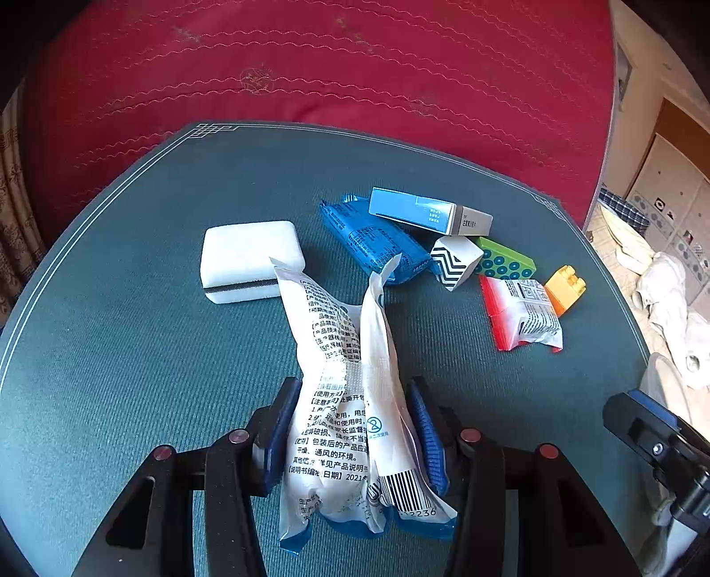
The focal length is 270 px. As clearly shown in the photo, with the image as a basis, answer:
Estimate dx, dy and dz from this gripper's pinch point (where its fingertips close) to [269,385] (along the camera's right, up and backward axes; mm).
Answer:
(-44, -2, -2)

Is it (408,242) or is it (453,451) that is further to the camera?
(408,242)

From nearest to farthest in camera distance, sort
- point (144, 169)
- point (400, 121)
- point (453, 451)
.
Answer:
1. point (453, 451)
2. point (144, 169)
3. point (400, 121)

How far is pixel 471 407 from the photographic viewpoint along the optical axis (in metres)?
0.147

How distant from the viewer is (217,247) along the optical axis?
142 millimetres

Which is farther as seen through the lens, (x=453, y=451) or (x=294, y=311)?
(x=294, y=311)

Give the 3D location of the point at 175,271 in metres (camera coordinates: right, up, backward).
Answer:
(-0.128, 0.031, -0.162)

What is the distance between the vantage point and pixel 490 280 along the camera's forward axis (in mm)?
198

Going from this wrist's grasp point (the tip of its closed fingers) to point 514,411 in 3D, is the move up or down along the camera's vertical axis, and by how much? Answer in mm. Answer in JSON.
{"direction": "down", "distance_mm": 28}

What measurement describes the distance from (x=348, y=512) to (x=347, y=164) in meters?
0.340

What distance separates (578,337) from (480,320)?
132mm

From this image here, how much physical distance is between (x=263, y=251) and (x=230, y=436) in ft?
0.341

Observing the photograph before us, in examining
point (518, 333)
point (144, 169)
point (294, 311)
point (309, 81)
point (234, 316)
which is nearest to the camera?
point (294, 311)

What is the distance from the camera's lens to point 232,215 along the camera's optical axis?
20.8 centimetres

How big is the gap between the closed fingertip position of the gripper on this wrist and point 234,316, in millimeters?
83

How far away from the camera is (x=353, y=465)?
0.254 ft

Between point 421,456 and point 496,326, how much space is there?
0.133m

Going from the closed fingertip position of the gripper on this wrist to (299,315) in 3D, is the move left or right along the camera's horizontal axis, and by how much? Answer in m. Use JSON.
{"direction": "left", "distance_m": 0.023}

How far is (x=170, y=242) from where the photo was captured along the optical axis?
0.177 metres

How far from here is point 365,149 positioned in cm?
34.7

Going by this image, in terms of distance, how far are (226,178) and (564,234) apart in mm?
508

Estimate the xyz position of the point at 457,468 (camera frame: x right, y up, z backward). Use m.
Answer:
(0.030, -0.045, -0.068)

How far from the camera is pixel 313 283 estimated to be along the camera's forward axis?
12.7cm

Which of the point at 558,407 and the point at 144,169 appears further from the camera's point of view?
the point at 144,169

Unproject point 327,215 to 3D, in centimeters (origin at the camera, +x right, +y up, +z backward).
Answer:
(-2.2, 7.4, -19.5)

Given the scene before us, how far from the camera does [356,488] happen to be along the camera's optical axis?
0.075m

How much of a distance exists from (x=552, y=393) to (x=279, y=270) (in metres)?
0.206
